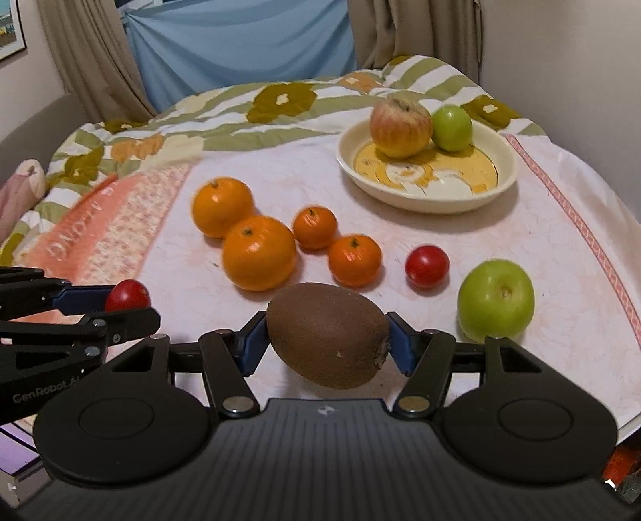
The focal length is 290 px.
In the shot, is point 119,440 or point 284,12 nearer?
point 119,440

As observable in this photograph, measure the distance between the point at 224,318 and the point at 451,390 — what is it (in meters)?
0.166

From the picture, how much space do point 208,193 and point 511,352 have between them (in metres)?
0.254

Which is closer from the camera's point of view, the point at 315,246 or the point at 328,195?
the point at 315,246

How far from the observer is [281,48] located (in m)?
1.260

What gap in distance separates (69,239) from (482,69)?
1638mm

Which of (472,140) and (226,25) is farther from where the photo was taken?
(226,25)

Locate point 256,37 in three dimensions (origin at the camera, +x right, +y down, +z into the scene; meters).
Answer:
(-0.338, -1.048, 1.208)

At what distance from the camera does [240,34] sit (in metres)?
1.183

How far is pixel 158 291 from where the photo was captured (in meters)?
0.241

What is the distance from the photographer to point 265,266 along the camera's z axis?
206mm

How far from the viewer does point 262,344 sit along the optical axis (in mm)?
116

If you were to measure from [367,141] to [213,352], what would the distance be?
32.2 cm

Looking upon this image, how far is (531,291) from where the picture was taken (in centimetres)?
14.5

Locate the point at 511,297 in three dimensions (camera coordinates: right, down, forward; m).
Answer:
(0.106, 0.029, 0.144)

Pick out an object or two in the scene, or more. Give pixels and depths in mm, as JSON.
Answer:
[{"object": "cream bowl", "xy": [425, 196], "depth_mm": 227}, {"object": "red-yellow apple", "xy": [401, 126], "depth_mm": 278}, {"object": "brown kiwi", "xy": [327, 333], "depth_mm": 113}, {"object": "flowered blanket", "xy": [281, 100], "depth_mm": 921}, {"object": "small green apple", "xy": [452, 127], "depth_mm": 295}]

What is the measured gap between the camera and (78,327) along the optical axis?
0.095 metres

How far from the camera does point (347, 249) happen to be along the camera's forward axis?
8.23 inches
